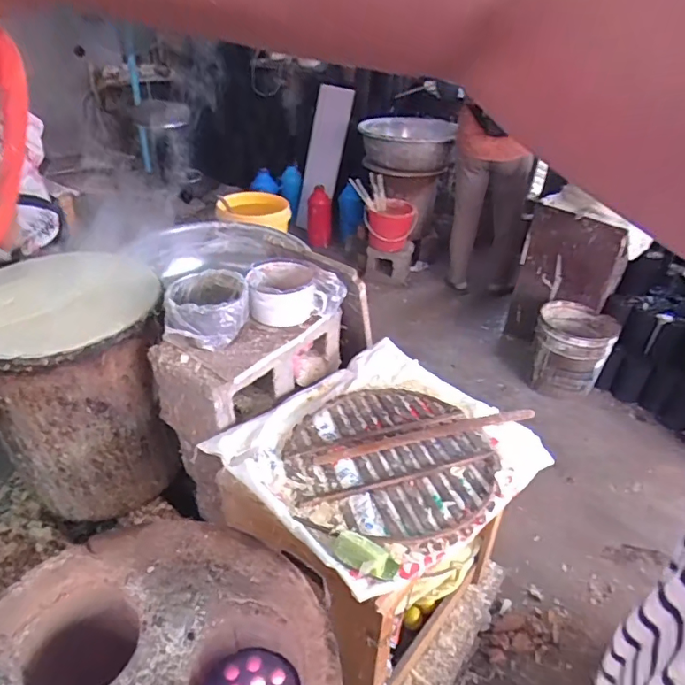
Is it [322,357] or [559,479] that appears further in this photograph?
[559,479]

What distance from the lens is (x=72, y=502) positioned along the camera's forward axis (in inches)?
43.09

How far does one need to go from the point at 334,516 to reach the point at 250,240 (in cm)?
110.7

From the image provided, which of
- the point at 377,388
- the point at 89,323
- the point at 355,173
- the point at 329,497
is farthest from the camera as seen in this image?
the point at 355,173

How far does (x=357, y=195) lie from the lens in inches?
107.34

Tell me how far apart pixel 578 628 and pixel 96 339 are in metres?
1.340

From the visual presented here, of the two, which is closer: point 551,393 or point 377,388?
point 377,388

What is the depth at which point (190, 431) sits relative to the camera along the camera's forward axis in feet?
3.352

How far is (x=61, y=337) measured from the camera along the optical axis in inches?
36.05

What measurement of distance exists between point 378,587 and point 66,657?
386 mm

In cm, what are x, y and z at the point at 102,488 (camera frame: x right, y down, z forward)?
(-51.7, 31.5, 109.1)

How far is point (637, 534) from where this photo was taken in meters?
1.529

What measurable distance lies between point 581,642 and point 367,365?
90.3cm

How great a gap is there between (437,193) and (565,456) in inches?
59.71

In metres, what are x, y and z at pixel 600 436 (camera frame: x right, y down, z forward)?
(0.954, 0.349, 1.877)

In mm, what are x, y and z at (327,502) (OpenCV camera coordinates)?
(-23, 257, 816)

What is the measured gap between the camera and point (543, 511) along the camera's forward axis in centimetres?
158.1

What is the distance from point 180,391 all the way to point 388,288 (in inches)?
70.24

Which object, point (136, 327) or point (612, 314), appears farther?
point (612, 314)

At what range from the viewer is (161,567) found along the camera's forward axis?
1.823ft

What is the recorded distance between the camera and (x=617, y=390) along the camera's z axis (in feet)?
6.798

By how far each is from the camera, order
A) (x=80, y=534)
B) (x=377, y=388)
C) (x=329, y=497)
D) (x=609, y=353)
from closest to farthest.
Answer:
(x=329, y=497)
(x=377, y=388)
(x=80, y=534)
(x=609, y=353)

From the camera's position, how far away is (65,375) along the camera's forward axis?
0.913m
